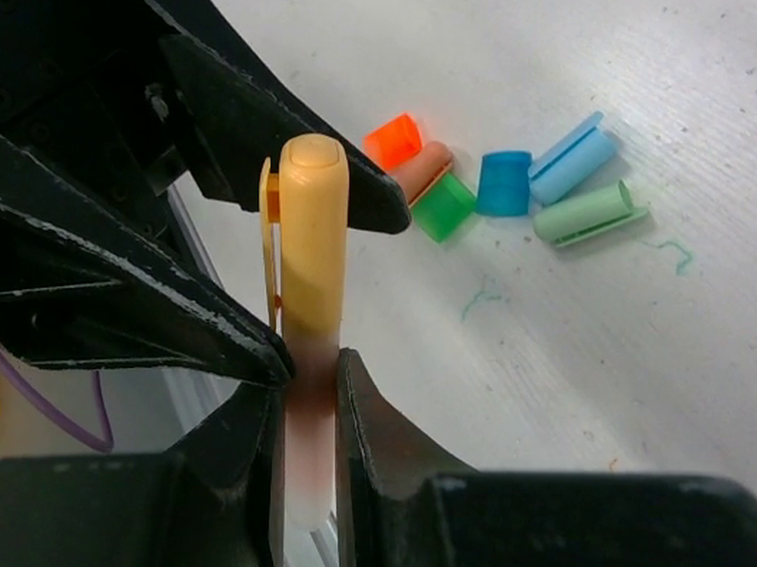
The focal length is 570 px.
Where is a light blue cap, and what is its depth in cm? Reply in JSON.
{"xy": [585, 146], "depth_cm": 24.5}
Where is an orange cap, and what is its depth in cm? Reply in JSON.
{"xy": [395, 142], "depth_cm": 32.5}
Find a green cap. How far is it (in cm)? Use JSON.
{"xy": [577, 218], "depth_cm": 24.3}
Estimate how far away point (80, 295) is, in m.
0.115
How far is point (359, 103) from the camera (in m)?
0.369
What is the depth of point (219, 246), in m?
0.445
